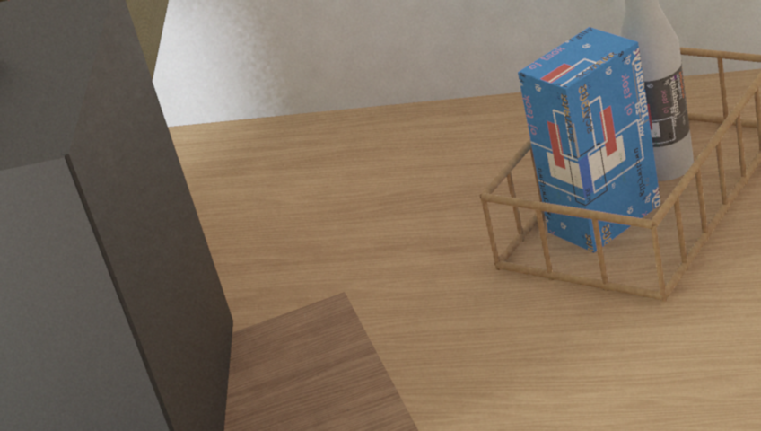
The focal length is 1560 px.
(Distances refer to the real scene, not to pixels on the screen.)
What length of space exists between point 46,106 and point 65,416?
23.8 centimetres

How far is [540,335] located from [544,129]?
19.1 centimetres

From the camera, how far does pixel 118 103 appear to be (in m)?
1.226

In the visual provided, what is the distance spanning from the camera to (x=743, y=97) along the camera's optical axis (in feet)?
4.843

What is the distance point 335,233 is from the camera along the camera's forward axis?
1.594m

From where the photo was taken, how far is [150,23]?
4.728ft

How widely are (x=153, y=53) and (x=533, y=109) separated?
1.156 ft

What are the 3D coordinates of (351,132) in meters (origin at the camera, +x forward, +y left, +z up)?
(1.759, 0.033, 0.094)

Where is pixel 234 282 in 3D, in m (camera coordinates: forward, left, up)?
(1.560, 0.146, -0.067)

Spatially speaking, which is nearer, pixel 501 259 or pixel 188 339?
pixel 188 339

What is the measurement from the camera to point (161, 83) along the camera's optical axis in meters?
1.831

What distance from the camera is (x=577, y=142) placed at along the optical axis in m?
1.405

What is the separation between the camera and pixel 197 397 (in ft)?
4.254

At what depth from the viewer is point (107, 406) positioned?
1.180 m

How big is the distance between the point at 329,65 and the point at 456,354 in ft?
1.646

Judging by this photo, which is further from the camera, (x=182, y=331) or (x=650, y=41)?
(x=650, y=41)

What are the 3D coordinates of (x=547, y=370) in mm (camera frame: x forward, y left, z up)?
(1345, -145, -134)

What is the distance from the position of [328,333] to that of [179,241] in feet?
0.626

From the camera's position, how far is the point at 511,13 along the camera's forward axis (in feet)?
5.568

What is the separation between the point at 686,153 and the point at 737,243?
0.451ft
